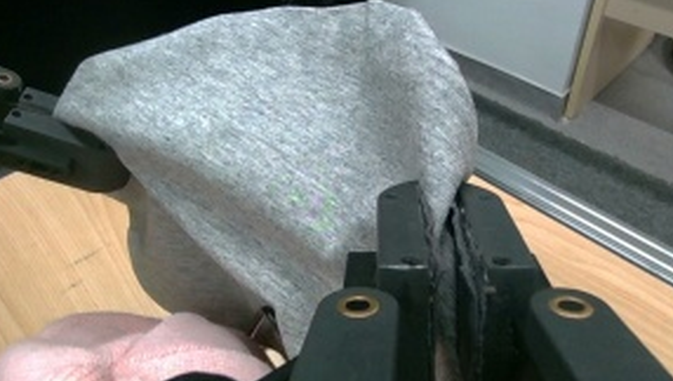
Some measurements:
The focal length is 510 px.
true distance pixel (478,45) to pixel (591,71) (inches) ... 13
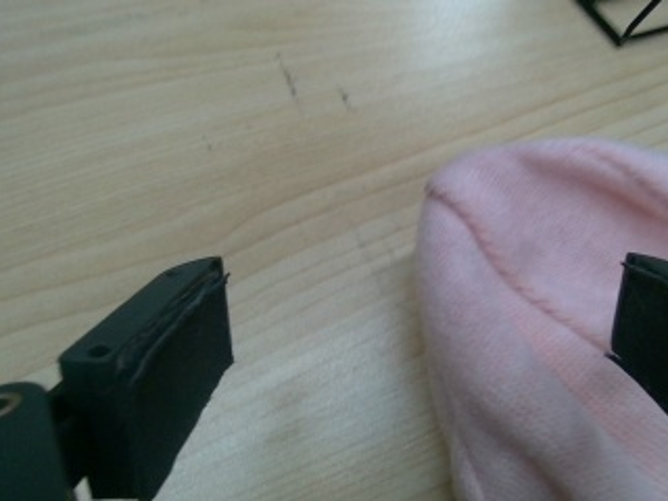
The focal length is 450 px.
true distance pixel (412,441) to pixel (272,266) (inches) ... 3
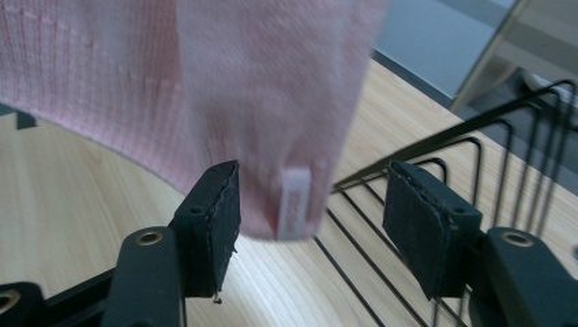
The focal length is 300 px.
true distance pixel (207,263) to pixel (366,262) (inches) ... 10
